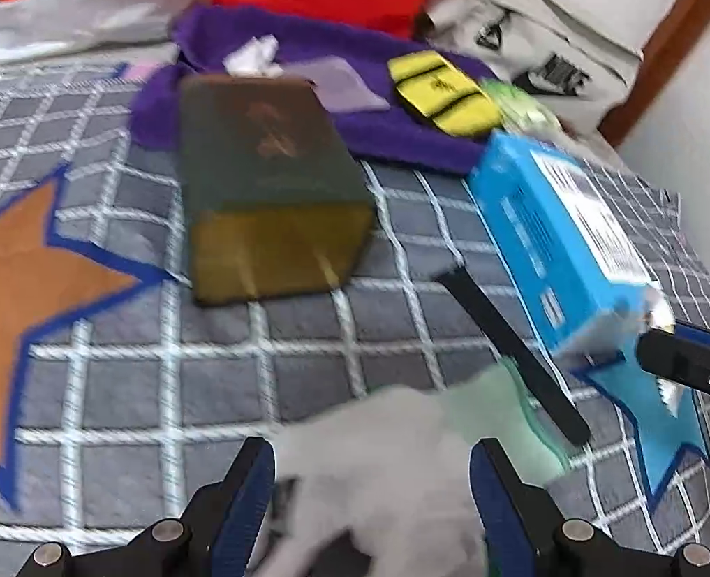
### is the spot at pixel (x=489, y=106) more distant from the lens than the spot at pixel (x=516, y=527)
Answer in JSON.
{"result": true}

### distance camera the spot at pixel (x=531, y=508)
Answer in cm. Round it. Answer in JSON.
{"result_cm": 8}

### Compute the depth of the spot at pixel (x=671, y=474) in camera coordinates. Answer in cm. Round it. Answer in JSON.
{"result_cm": 22}

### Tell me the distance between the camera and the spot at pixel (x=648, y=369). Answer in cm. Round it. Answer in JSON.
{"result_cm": 15}

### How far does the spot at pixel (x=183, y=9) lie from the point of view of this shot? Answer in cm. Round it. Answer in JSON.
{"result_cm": 35}

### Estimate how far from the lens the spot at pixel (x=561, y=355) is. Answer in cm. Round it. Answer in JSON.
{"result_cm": 25}

